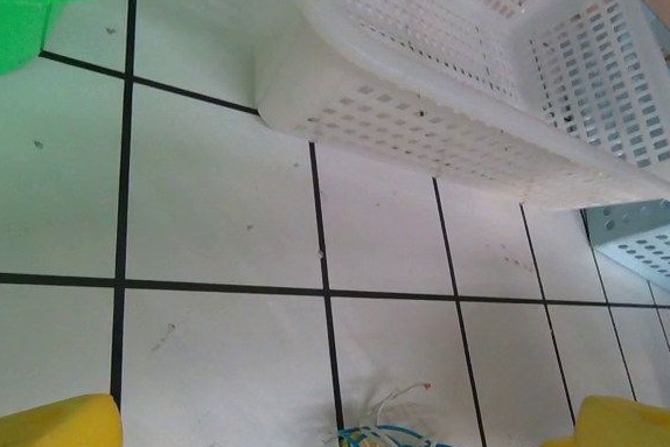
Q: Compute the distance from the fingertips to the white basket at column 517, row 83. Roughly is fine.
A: That's about 42 cm.
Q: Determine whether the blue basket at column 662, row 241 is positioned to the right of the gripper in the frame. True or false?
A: True.
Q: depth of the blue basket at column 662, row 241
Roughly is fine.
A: Maybe 39 cm.
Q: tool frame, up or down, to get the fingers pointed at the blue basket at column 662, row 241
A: The gripper should go down.
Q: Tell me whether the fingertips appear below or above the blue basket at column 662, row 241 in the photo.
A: In the photo, the fingertips are below the blue basket at column 662, row 241.
